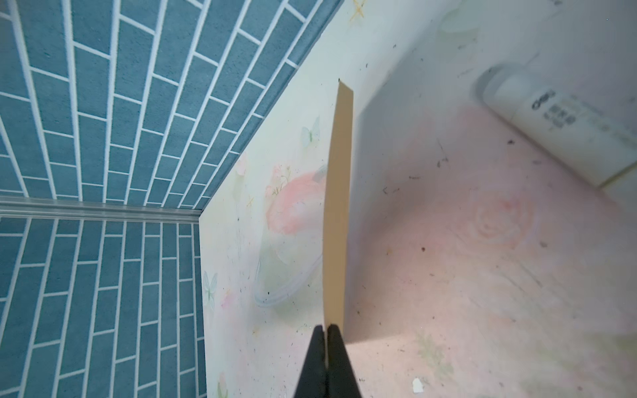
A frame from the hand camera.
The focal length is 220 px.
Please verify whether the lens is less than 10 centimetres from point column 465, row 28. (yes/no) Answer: no
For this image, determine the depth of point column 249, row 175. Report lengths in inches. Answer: about 17.9 inches
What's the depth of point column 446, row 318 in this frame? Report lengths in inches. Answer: about 6.9 inches
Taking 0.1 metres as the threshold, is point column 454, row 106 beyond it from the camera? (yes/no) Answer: yes
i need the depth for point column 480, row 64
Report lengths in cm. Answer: about 17.3 centimetres
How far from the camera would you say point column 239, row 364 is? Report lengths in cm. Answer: about 42.6 centimetres
